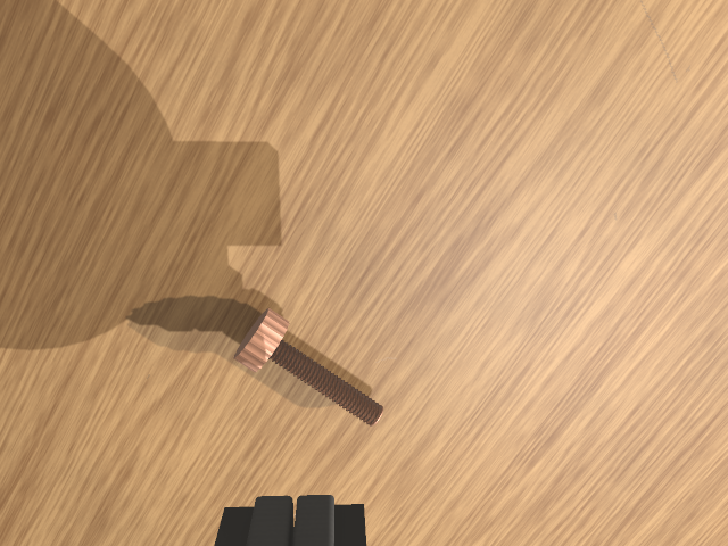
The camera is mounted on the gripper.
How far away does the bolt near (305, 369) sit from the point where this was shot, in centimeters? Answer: 18.5
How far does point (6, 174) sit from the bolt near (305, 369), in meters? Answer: 0.108
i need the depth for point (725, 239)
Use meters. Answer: 0.189
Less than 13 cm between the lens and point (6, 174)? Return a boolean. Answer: false
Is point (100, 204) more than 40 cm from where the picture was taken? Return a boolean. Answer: false
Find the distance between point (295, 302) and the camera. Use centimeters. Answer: 19.2
